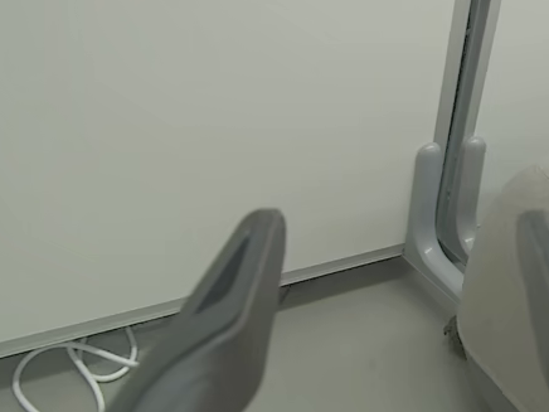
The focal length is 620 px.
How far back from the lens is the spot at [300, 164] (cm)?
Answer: It's 77.3cm away.
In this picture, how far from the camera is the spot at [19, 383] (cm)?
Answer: Roughly 79.4cm.
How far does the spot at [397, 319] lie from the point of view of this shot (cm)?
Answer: Maybe 87.6cm.
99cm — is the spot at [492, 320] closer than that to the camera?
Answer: Yes
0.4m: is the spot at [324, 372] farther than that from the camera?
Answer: Yes
